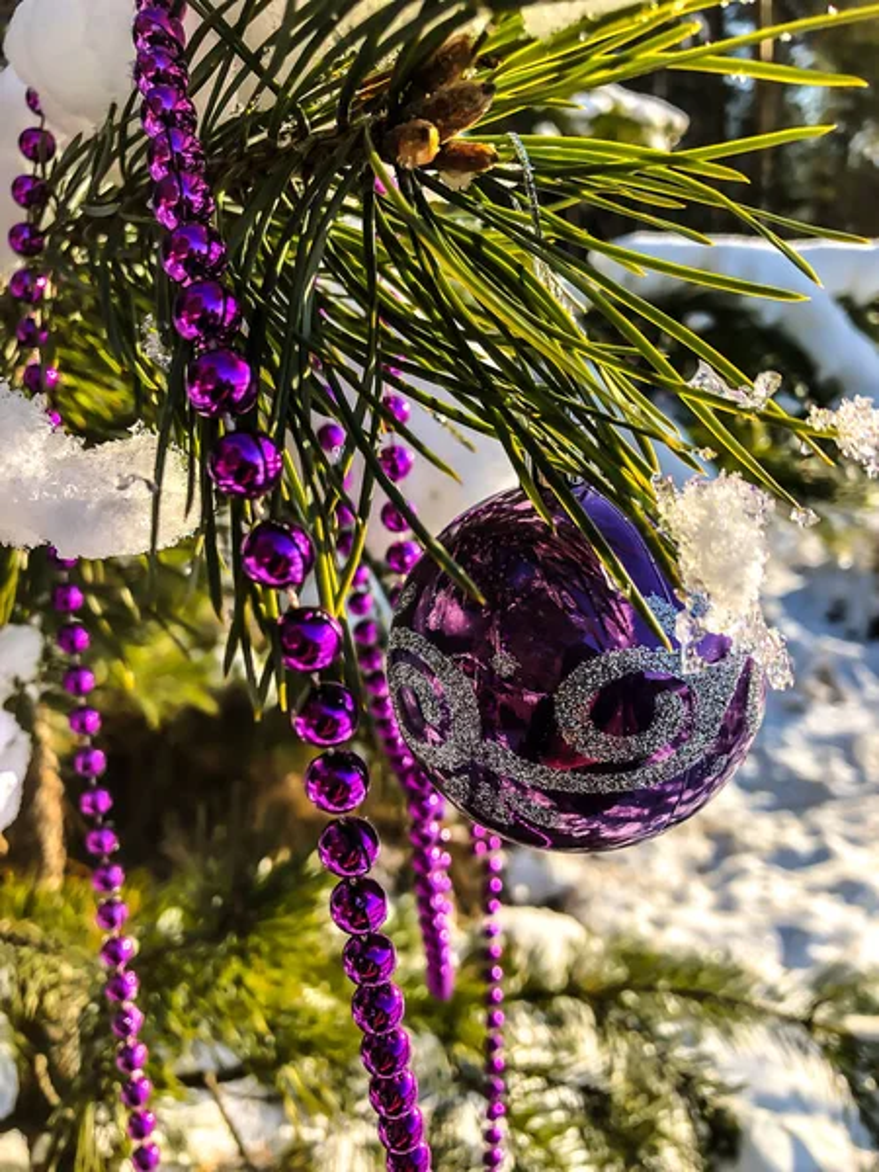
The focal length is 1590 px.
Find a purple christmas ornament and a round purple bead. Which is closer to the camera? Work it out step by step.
Purple christmas ornament: at (561, 684), depth ≈ 25.8 cm
Round purple bead: at (278, 555), depth ≈ 20.3 cm
Depths: 20.3 < 25.8
Closer to the camera: round purple bead
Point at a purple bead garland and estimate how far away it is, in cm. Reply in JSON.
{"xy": [274, 547], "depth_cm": 20.3}
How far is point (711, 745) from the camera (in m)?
0.263
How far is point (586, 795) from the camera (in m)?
0.260
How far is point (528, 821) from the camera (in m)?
0.265
